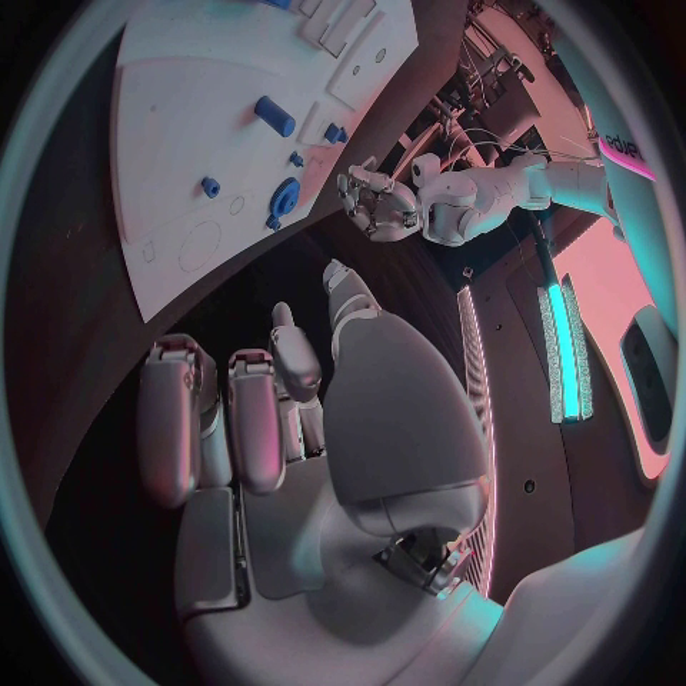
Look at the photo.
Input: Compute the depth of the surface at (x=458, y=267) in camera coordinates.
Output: Close to 295.4 cm.
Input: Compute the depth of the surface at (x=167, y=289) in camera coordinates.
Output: Close to 17.6 cm.
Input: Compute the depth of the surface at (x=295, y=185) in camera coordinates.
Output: Close to 26.7 cm.
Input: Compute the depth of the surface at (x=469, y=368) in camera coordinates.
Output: Close to 227.3 cm.
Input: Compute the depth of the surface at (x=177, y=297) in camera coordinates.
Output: Close to 21.7 cm.
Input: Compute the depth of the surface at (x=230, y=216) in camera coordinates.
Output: Close to 20.5 cm.
